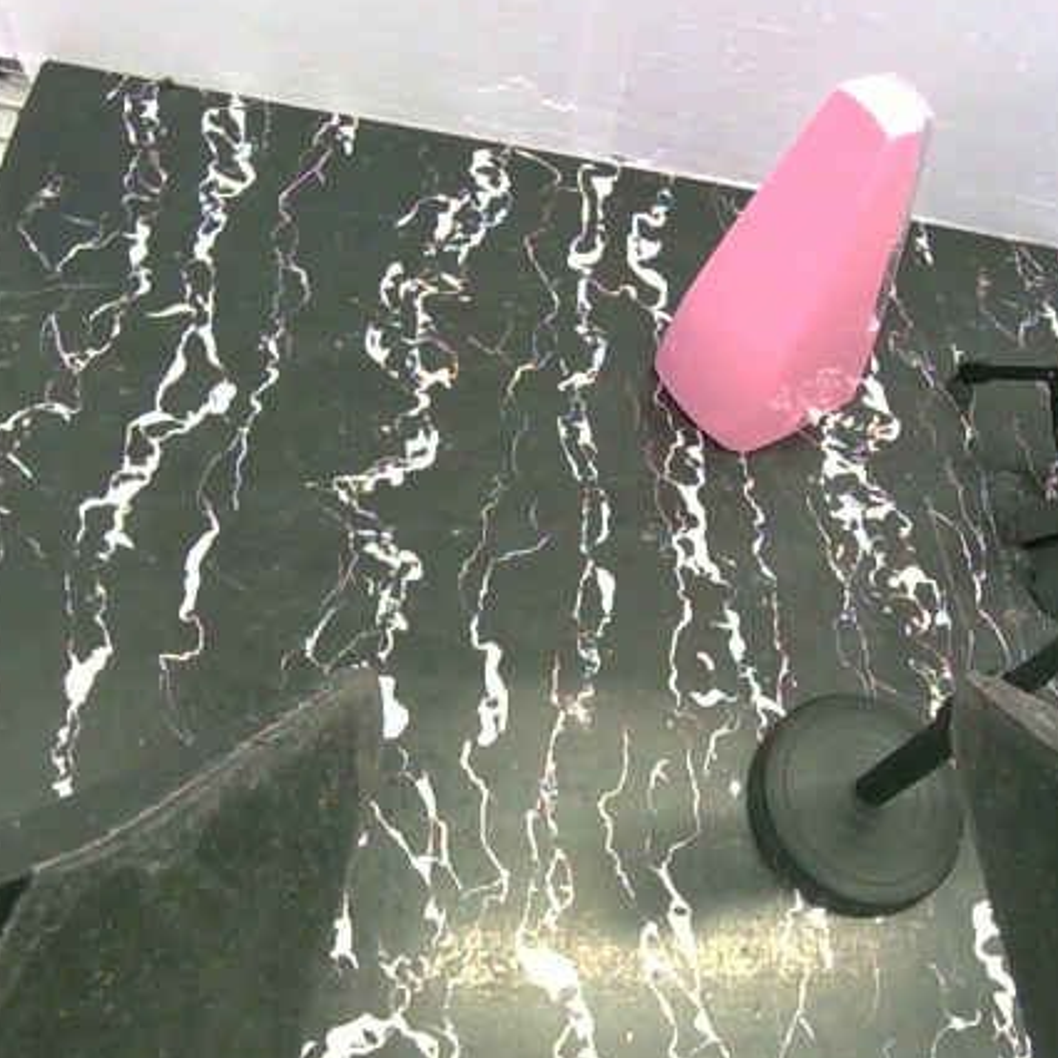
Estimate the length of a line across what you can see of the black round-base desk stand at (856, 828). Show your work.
Actual size ≈ 10.8 cm
Endpoints: (856, 695), (856, 914)
Size in pixels = 914 − 695 = 219 px
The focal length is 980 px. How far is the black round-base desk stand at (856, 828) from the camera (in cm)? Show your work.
Distance from the camera = focal length × actual size ÷ size in pixels = 980 × 10.8 ÷ 219 = 48.3 cm
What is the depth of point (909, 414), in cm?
63.2
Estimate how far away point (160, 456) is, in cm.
48.4
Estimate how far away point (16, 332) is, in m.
0.498
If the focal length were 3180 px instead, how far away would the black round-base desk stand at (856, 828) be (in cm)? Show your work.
Distance from the camera = focal length × actual size ÷ size in pixels = 3180 × 10.8 ÷ 219 = 156.8 cm
